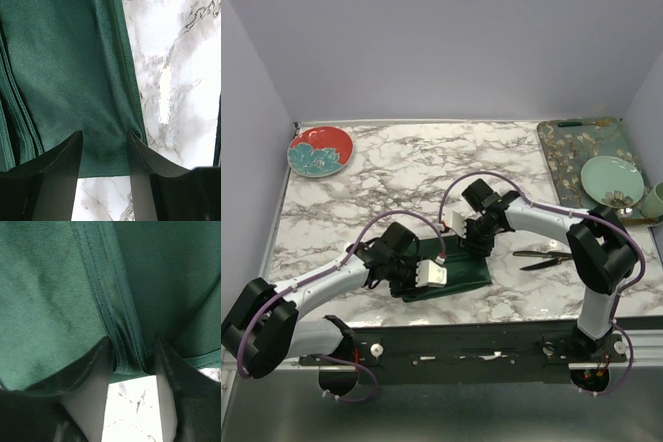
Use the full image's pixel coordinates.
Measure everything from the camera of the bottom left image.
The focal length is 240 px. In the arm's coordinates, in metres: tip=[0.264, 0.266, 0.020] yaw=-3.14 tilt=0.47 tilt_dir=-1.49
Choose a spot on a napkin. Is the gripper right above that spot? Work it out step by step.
Napkin: at (20, 256)
Spot straight below the gripper: (132, 342)
Offset right in the image ≈ -0.062 m
Offset up in the image ≈ 0.054 m
Image right, in the arm's axes = (cos(yaw), sin(yaw)) = (cos(-3.14), sin(-3.14)) = (-1.000, -0.002)
Image up, in the arm's axes = (-sin(yaw), cos(yaw)) = (0.002, -1.000)
Move = offset right * image right + offset up * image up = -0.062 * (-1.000, -0.002) + 0.054 * (0.002, -1.000) = (0.062, -0.054) m
Target = tip + move = (0.264, 0.266) + (0.062, -0.054) = (0.326, 0.212) m
Distance to move = sqrt(0.062^2 + (-0.054)^2) = 0.082 m
Lined up (within 0.02 m)? 0.082 >= 0.02, so no
